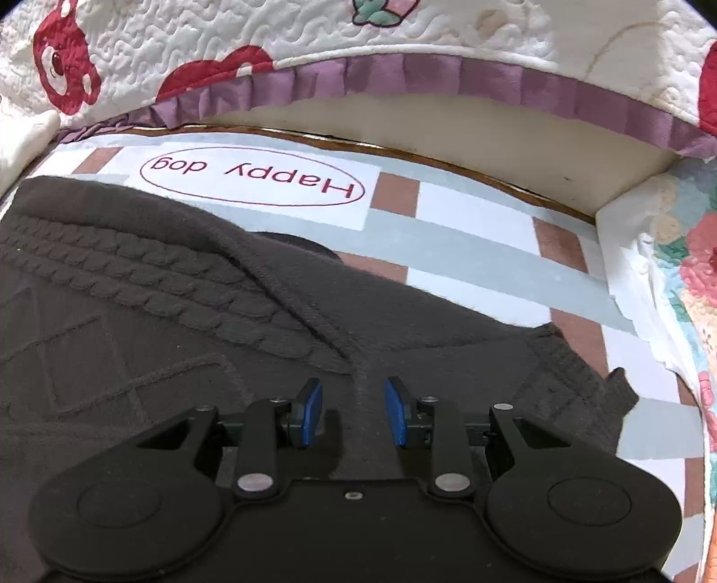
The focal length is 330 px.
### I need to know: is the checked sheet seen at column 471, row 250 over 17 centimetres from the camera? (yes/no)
yes

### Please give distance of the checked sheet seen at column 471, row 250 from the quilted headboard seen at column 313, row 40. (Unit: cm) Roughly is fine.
28 centimetres

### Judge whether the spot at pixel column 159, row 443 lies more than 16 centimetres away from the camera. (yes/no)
no

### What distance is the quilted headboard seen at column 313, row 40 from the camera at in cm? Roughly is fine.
27 centimetres

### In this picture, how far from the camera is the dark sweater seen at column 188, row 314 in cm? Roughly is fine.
21 centimetres

